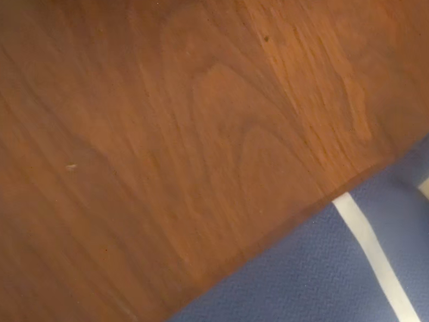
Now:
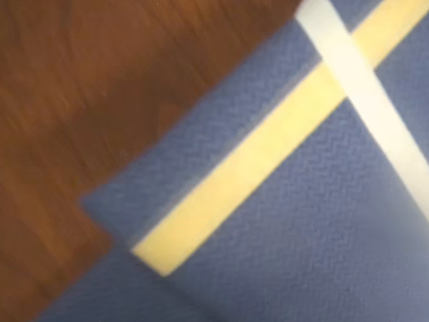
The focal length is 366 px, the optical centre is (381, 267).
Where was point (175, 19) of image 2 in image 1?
[307, 154]
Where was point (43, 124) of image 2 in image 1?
[221, 235]
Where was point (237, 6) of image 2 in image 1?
[349, 142]
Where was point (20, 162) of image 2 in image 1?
[206, 263]
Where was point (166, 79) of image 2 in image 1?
[301, 198]
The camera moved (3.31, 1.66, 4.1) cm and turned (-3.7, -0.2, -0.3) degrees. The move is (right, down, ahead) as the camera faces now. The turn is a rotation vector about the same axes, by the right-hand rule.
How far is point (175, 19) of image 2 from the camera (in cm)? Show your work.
Match in image 1: (307, 154)
Lens distortion: small, but non-square pixels can throw off triangulation
Estimated depth ~ 11.3 cm
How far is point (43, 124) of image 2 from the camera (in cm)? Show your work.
Match in image 1: (221, 235)
Lens distortion: small, but non-square pixels can throw off triangulation
Estimated depth ~ 10.4 cm
